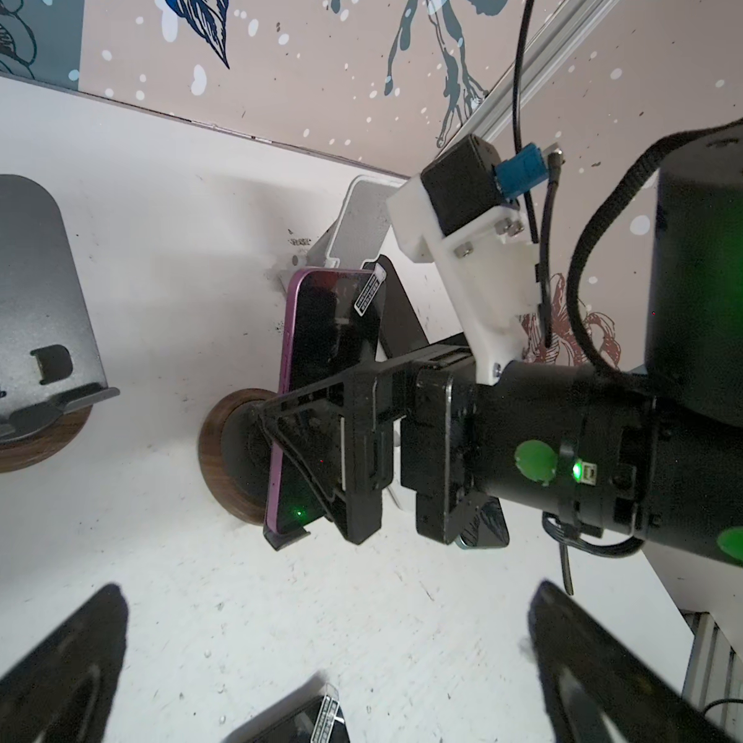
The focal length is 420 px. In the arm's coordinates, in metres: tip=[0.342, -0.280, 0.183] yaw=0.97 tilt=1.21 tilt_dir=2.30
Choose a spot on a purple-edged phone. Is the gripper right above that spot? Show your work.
Purple-edged phone: at (334, 300)
Where the gripper would land: (136, 666)
Offset right in the image ≈ 0.034 m
Offset up in the image ≈ 0.143 m
Image right, in the arm's axes = (cos(yaw), sin(yaw)) = (cos(0.97), sin(0.97)) = (0.565, 0.825)
Image up, in the arm's axes = (-sin(yaw), cos(yaw)) = (-0.825, 0.565)
Move = offset right × image right + offset up × image up = 0.034 × (0.565, 0.825) + 0.143 × (-0.825, 0.565) = (-0.099, 0.109) m
Goal = tip + move = (0.342, -0.280) + (-0.099, 0.109) = (0.243, -0.171) m
Distance to move = √((-0.099)² + 0.109²) = 0.147 m
Lined up (within 0.02 m)? 0.147 ≥ 0.02, so no
